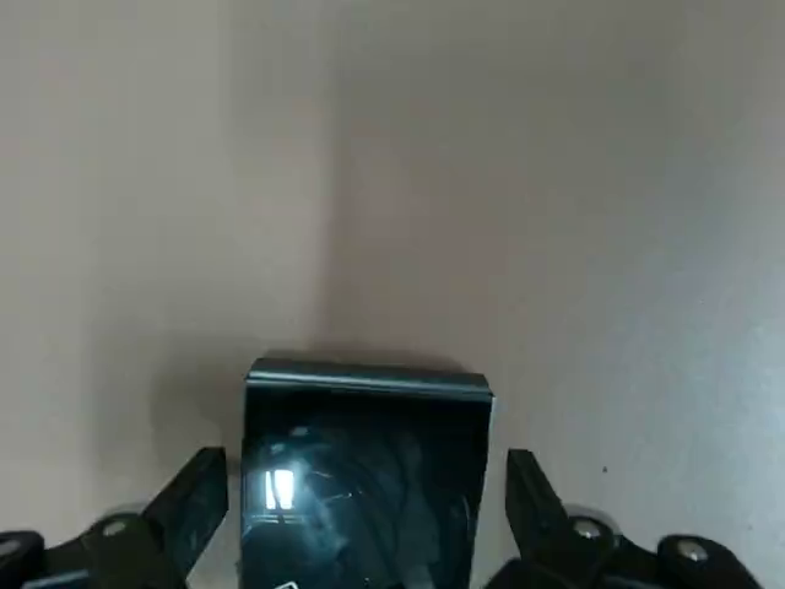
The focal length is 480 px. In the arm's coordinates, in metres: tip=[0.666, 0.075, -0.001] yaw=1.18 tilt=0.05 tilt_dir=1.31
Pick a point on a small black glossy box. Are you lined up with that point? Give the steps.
Small black glossy box: pixel (358, 473)
Where the gripper would land: (369, 455)
Offset right in the picture ~ -0.002 m
Offset up in the picture ~ 0.006 m (measured in the arm's xy plane; from this camera angle, the point appears below the landing spot)
Picture right, in the arm's axes = (cos(yaw), sin(yaw)) = (cos(1.18), sin(1.18)) = (0.381, 0.925)
Picture up, in the arm's axes = (-sin(yaw), cos(yaw)) = (-0.925, 0.381)
Move = offset right * picture right + offset up * picture up = -0.002 * (0.381, 0.925) + 0.006 * (-0.925, 0.381) = (-0.006, 0.000) m
Target = tip + move = (0.666, 0.075) + (-0.006, 0.000) = (0.660, 0.075) m
Distance to move = sqrt((-0.006)**2 + 0.000**2) = 0.006 m
Lined up (within 0.02 m)? 0.006 < 0.02, so yes
